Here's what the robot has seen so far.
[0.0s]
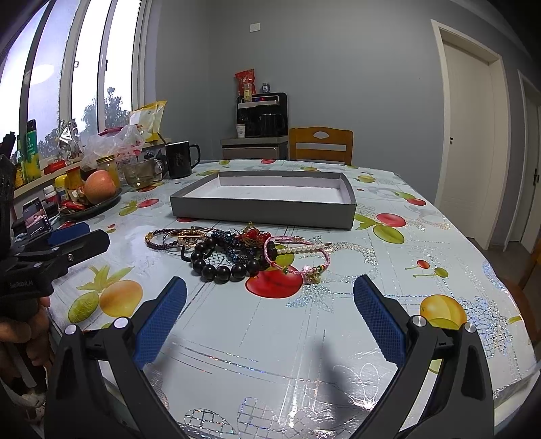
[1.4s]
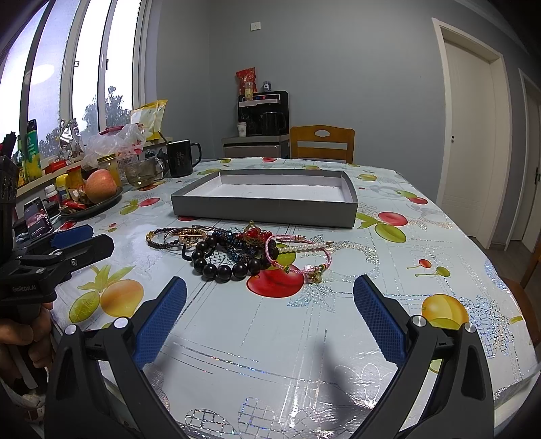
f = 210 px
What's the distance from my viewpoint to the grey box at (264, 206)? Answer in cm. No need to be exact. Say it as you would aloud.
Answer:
Twenty-eight centimetres.
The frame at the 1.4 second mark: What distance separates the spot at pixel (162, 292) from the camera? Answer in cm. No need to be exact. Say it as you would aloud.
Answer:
Nine centimetres.
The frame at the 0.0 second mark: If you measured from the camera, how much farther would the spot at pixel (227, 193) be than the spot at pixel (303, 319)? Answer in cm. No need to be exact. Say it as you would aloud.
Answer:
Twenty-nine centimetres.
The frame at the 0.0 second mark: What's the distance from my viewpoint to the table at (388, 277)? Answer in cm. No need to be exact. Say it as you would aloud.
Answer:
Eighteen centimetres.
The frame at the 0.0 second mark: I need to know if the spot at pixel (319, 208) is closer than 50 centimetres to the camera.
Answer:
Yes.
